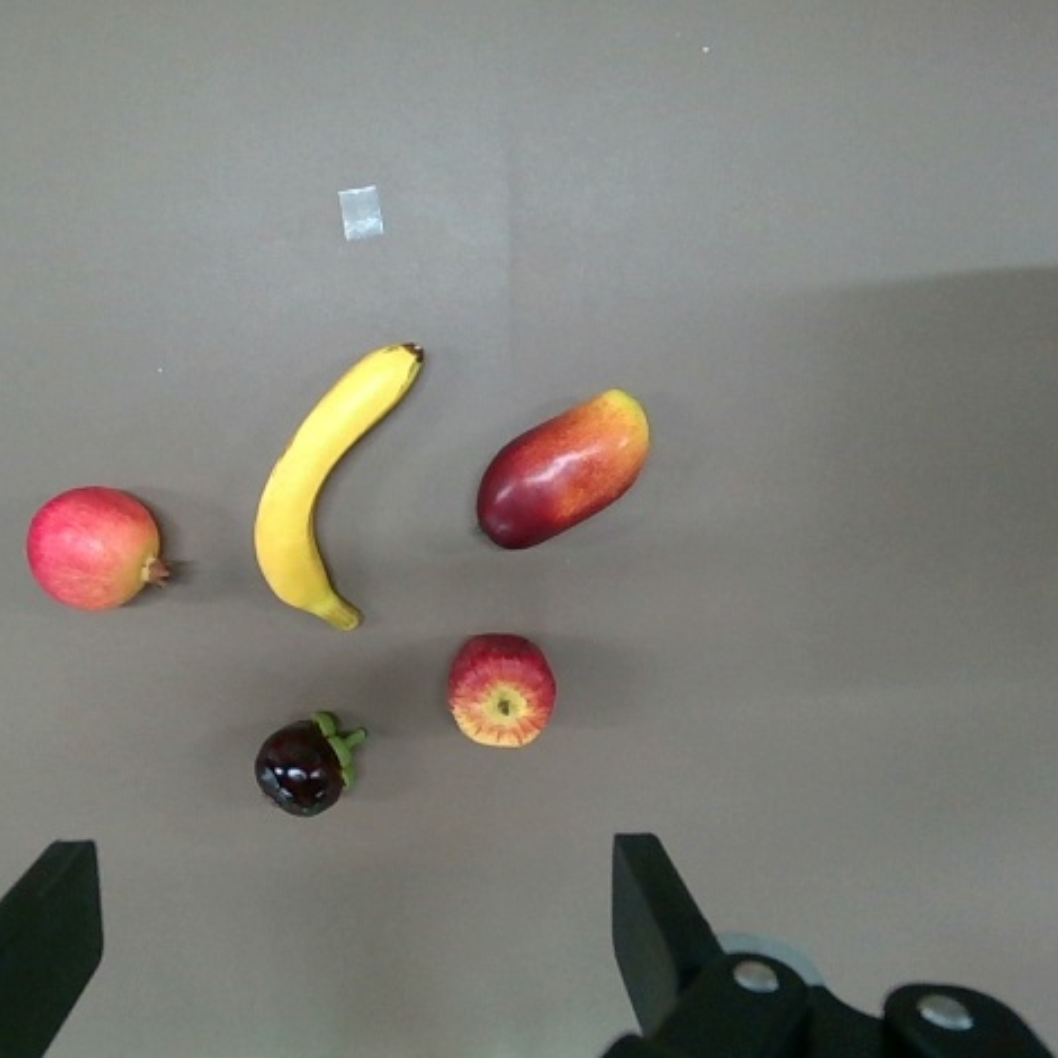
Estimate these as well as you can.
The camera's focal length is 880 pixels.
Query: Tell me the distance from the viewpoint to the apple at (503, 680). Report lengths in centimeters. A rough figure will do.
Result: approx. 54 cm
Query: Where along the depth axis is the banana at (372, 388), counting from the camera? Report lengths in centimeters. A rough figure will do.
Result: approx. 53 cm
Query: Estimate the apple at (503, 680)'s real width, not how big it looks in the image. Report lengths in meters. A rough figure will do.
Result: approx. 0.07 m
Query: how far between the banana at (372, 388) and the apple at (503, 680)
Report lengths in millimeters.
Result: approx. 197 mm
